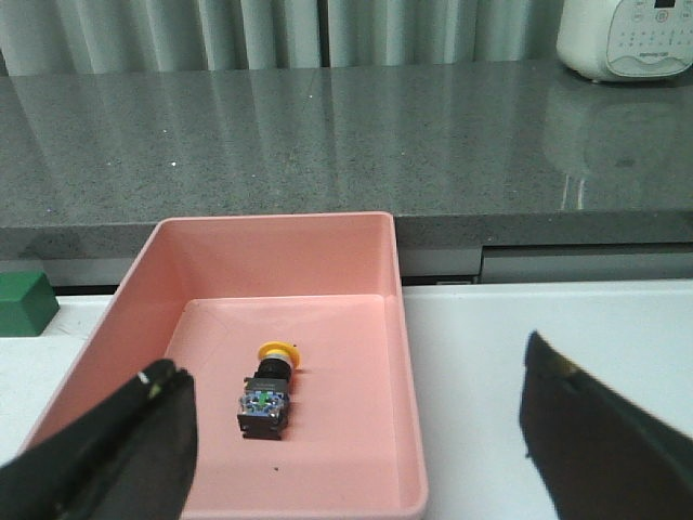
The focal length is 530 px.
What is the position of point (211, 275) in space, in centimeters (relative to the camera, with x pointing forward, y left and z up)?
(58.0, 14.3, -3.1)

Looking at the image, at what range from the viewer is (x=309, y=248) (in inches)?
22.09

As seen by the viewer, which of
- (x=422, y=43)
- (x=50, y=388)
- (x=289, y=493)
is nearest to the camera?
(x=289, y=493)

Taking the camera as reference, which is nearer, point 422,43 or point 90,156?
point 90,156

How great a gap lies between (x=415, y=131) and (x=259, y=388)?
1.491 ft

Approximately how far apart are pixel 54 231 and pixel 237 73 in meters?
0.565

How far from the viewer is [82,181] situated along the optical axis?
0.645 metres

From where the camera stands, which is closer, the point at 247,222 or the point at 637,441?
the point at 637,441

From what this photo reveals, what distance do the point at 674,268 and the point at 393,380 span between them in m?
0.364

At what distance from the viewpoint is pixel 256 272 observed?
578 millimetres

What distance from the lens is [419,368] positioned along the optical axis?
50.0cm

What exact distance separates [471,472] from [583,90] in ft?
2.287

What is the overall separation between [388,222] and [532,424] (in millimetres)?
430

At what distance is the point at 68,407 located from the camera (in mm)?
367

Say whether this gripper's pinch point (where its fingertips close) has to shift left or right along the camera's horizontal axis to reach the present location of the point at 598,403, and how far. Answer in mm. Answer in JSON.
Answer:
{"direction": "right", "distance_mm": 39}

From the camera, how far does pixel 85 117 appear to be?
33.03 inches

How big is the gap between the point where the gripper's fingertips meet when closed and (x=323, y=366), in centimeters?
39.7

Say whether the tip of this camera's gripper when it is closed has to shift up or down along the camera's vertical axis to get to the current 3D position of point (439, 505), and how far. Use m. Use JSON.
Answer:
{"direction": "down", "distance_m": 0.154}

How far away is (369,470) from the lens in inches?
16.18

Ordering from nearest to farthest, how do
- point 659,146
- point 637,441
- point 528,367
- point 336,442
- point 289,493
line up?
1. point 637,441
2. point 528,367
3. point 289,493
4. point 336,442
5. point 659,146

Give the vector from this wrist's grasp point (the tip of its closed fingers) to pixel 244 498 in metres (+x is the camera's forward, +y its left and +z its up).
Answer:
(0.279, 0.076, -0.153)

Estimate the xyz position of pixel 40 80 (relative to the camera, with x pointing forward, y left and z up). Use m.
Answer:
(1.018, 0.572, 0.315)

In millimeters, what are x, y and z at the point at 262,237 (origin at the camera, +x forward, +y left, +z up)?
(556, 84, 10)

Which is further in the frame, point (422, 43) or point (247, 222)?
point (422, 43)

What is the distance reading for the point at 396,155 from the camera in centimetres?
68.9

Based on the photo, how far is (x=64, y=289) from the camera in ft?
2.034
